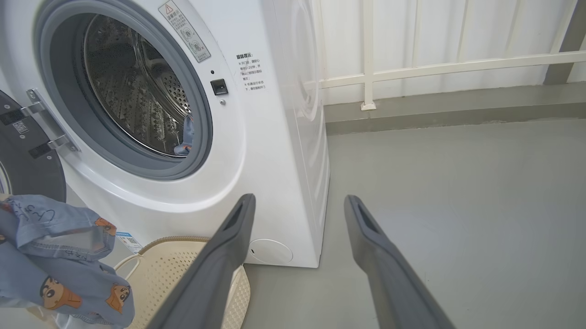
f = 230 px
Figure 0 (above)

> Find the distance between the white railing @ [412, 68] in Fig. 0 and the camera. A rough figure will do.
Around 100 centimeters.
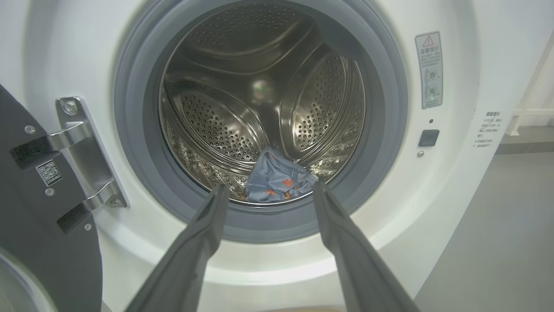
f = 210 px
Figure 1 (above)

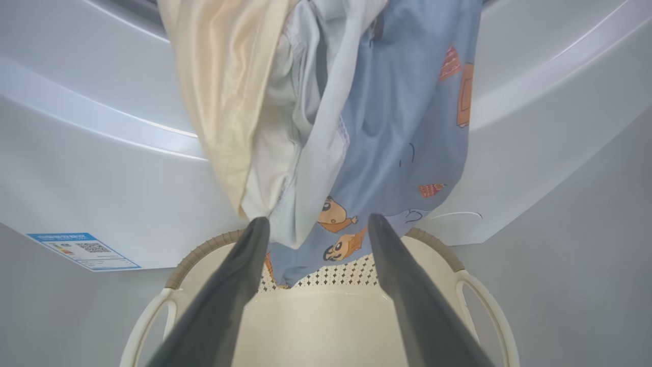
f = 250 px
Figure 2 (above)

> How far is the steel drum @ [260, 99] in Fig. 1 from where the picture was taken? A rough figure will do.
Around 54 centimeters.
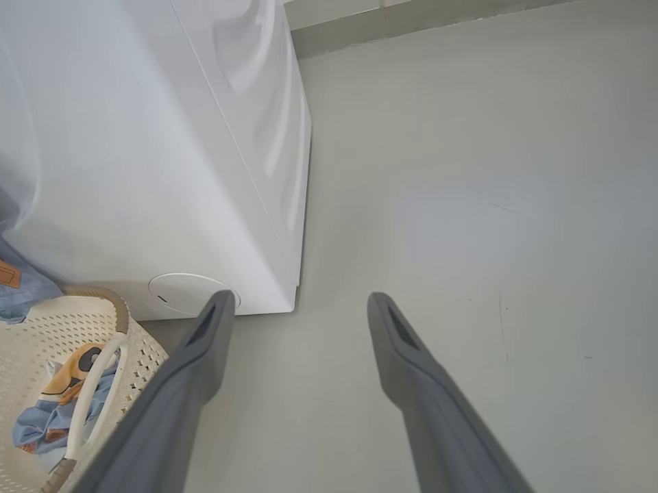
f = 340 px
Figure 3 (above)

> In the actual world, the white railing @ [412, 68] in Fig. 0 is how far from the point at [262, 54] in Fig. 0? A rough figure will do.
Around 96 centimeters.
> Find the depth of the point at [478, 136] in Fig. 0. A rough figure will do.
Around 86 centimeters.
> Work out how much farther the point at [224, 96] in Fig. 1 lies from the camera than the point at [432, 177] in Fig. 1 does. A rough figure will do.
Around 25 centimeters.
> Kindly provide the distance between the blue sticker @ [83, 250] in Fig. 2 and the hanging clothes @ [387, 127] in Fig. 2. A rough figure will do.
Around 35 centimeters.
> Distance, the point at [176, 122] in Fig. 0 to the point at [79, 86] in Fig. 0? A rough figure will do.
Around 20 centimeters.
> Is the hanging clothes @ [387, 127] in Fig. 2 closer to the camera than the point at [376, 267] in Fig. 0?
No.
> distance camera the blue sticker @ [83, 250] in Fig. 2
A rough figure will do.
Around 27 centimeters.
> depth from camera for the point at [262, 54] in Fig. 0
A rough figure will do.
Around 28 centimeters.
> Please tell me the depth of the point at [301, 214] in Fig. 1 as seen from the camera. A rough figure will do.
Around 34 centimeters.
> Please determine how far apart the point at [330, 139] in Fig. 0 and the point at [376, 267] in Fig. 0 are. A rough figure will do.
Around 104 centimeters.
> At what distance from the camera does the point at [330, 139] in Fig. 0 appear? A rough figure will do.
Around 109 centimeters.
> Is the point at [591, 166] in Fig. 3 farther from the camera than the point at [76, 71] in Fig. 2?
Yes.
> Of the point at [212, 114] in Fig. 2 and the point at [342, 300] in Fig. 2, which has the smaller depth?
The point at [212, 114] in Fig. 2.
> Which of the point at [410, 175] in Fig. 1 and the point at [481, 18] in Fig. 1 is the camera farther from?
The point at [410, 175] in Fig. 1.
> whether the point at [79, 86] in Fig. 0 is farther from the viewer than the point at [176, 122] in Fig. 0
No.
